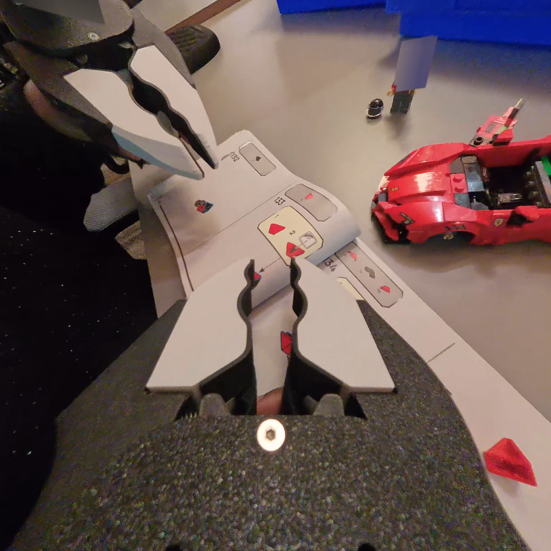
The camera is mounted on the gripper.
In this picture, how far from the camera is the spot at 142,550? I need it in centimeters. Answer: 3.6
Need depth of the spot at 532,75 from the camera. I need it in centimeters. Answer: 19.5
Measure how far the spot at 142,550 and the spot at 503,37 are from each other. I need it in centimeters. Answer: 37.9
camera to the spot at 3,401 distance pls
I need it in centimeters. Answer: 13.2
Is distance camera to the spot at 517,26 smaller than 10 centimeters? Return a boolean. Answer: False
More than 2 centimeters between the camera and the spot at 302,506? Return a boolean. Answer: True
